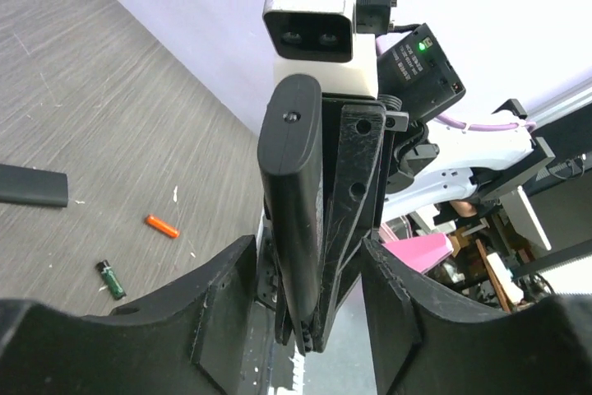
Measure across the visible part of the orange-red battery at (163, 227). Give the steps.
True span ~ 4.3 cm
Edges: (146, 217), (177, 235)
Span in the image = sqrt((177 - 146)**2 + (235 - 217)**2) = 36 px
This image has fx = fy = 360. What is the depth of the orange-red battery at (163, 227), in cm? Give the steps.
Depth = focal length * true span / span in the image = 360 * 4.3 / 36 = 43.0 cm
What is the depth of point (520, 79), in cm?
70.7
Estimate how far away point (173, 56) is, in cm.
64.4
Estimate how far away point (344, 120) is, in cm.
17.4
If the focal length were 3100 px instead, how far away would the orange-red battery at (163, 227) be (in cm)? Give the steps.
Depth = focal length * true span / span in the image = 3100 * 4.3 / 36 = 370.3 cm
